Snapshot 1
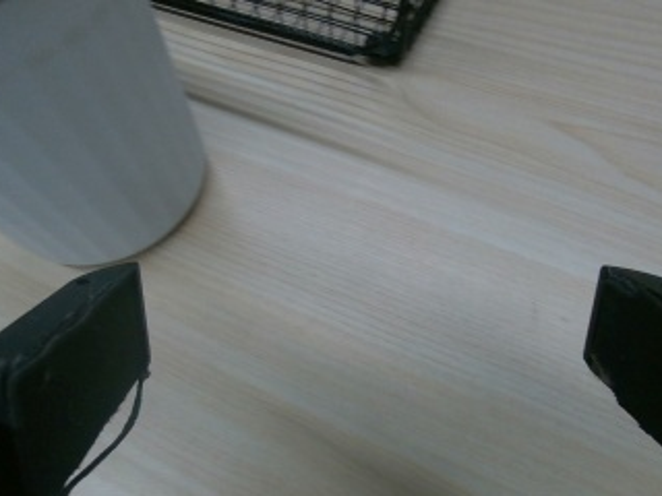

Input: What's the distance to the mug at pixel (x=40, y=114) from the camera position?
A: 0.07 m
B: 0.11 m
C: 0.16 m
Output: B
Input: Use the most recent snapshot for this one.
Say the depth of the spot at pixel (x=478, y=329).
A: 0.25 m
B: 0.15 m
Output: B
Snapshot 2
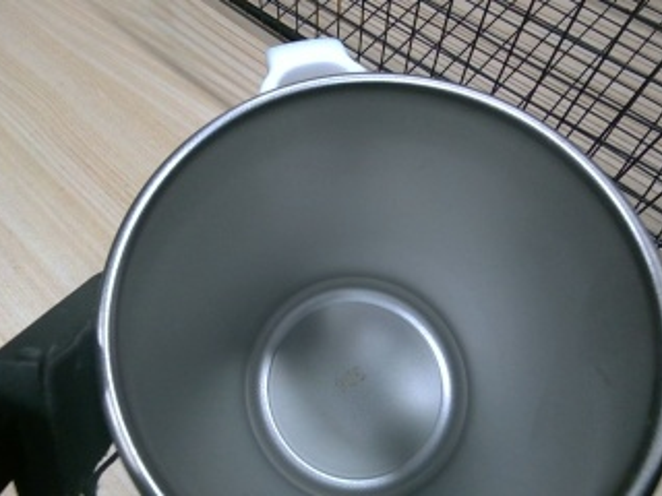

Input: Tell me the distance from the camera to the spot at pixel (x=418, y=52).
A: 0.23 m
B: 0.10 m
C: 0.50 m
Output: A
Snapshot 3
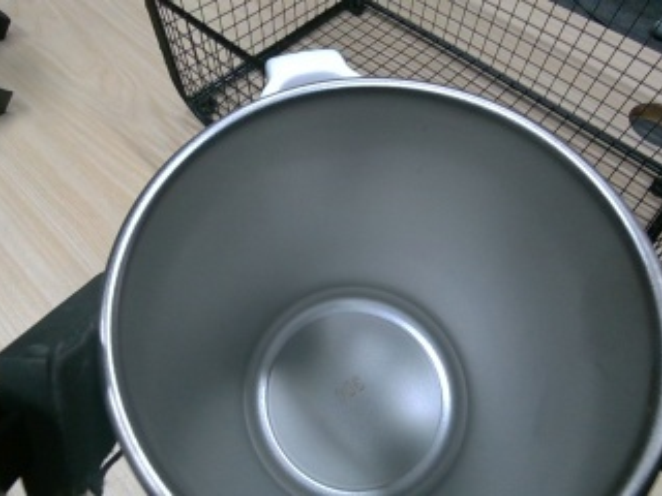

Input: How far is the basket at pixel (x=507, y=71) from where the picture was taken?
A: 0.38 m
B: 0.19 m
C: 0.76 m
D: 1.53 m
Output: A
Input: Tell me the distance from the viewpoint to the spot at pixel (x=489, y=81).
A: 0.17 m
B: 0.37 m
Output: B
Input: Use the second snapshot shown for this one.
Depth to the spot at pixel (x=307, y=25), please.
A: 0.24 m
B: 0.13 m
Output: A
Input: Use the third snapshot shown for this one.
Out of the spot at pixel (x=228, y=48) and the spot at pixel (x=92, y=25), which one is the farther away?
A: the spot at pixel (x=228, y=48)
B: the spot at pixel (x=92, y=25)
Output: B
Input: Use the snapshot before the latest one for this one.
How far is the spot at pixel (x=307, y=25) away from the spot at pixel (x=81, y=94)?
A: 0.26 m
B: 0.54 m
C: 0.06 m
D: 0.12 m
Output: D
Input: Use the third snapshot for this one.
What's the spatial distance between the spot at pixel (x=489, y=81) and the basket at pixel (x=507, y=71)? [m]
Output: 0.02 m
